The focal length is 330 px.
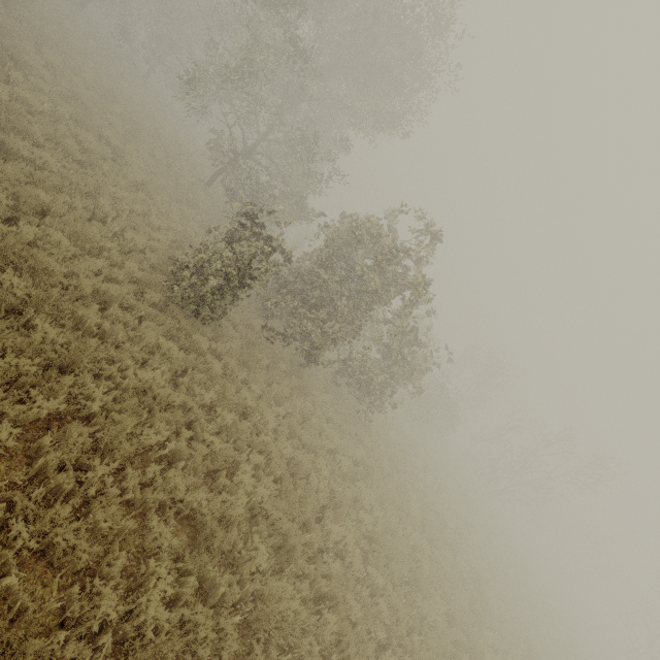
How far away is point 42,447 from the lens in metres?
4.52

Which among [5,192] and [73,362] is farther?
[5,192]

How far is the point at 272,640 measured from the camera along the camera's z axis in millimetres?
5098

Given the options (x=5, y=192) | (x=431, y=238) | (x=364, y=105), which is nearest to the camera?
(x=5, y=192)

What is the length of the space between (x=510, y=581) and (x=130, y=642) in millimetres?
23232

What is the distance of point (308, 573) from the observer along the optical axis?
7074mm

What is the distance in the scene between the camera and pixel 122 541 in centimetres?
475

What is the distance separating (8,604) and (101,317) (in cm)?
521

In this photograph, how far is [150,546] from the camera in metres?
4.88

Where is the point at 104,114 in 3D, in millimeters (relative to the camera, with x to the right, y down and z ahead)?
(-10626, -10140, 15562)

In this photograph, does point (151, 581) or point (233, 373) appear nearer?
point (151, 581)

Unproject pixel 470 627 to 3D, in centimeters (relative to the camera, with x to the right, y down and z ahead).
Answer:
(469, 992, 1100)

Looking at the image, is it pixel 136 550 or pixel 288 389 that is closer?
pixel 136 550

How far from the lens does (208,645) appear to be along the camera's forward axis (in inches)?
184

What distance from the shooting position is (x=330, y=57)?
68.2 ft

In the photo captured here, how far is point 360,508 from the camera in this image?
11.1 meters

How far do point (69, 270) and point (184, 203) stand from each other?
1035cm

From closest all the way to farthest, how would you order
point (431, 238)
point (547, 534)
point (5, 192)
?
point (5, 192) < point (431, 238) < point (547, 534)

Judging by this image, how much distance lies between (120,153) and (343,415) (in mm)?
14472

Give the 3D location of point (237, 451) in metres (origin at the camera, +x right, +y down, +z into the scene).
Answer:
(-2.25, 2.96, 8.06)
